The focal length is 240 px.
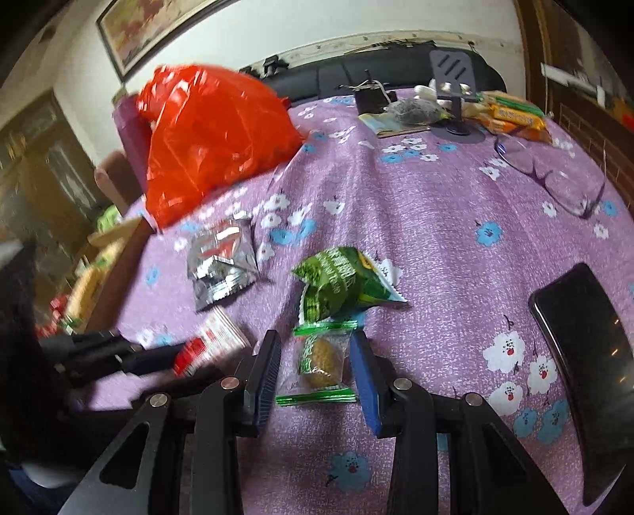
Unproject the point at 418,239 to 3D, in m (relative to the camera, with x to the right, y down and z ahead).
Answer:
(0.076, -0.024, 0.163)

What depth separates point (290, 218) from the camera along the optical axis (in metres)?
0.221

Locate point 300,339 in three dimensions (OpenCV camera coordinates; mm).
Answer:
(-7, 38, 135)

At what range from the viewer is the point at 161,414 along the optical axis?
0.058 meters

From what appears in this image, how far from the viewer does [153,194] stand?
0.277m

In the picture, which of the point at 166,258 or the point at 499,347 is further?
the point at 166,258

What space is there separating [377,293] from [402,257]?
0.144 ft

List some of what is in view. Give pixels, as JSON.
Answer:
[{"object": "clear cake packet", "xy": [318, 361]}]

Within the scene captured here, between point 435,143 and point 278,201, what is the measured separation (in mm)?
205

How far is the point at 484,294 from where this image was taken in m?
0.123

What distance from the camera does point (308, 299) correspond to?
0.132 meters

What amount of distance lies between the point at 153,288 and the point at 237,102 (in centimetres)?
25.0

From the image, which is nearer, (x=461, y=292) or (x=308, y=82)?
(x=461, y=292)

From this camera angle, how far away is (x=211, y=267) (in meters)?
0.173

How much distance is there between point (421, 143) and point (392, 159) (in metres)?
0.063

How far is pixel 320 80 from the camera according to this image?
1.037m

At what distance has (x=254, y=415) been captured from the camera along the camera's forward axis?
68 millimetres

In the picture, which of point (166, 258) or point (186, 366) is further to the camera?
point (166, 258)
